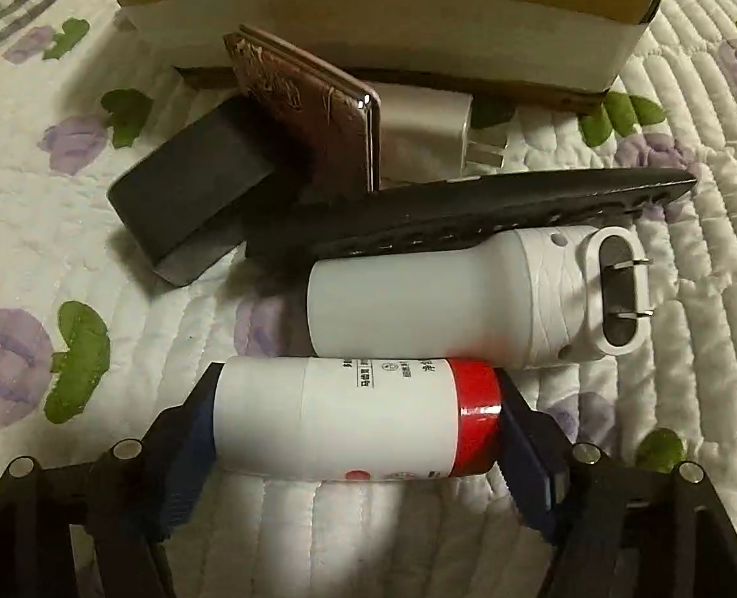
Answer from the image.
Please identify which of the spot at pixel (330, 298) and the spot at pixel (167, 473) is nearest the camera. The spot at pixel (167, 473).
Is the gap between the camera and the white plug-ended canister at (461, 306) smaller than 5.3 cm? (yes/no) No.
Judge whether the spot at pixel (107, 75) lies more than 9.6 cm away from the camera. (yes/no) Yes.
